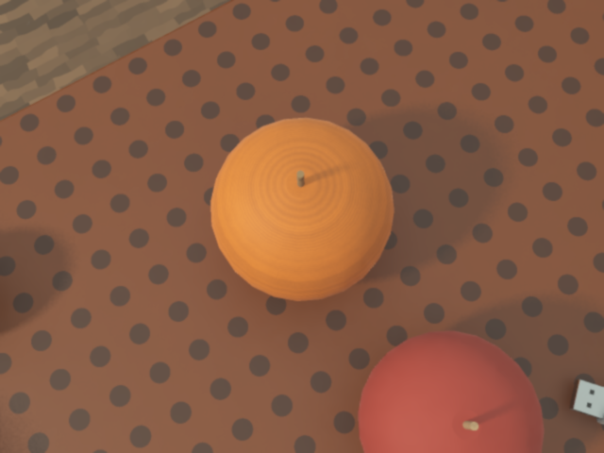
In terms of distance to the camera, between pixel x=457, y=383 and pixel x=377, y=25 the larger belongs to pixel x=377, y=25.
A straight line from pixel x=48, y=445 to pixel x=389, y=153 would be 187 mm long.
From the camera's viewpoint, the farther of pixel x=48, y=445 and pixel x=449, y=411 is pixel x=48, y=445.
Measured point to point, pixel x=377, y=25 and pixel x=299, y=192 are 125 mm apart.
Pixel x=462, y=342 lies at roughly 231 mm from the camera.
Pixel x=299, y=192 sits 227 mm from the camera.
